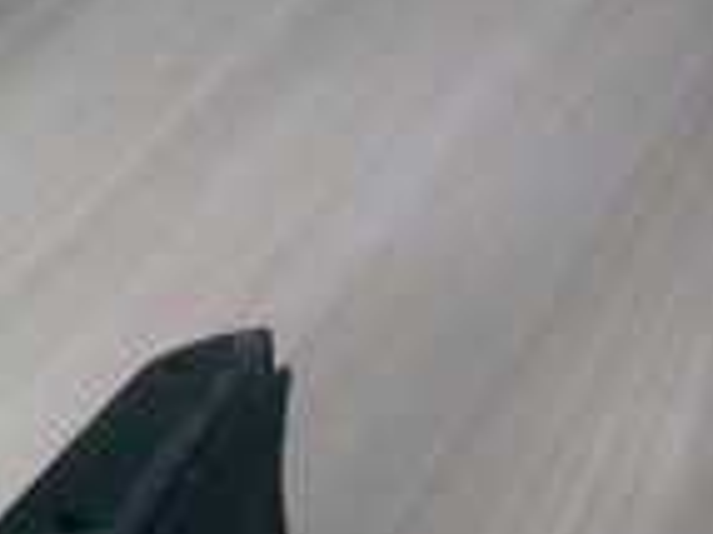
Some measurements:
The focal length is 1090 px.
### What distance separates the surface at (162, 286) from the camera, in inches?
7.4in

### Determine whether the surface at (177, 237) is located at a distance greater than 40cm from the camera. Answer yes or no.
No

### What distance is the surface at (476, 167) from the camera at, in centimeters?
19.9cm

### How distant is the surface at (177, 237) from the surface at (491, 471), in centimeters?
7.0cm

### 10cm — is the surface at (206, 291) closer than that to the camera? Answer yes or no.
No

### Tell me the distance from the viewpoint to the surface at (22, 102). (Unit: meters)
0.216m

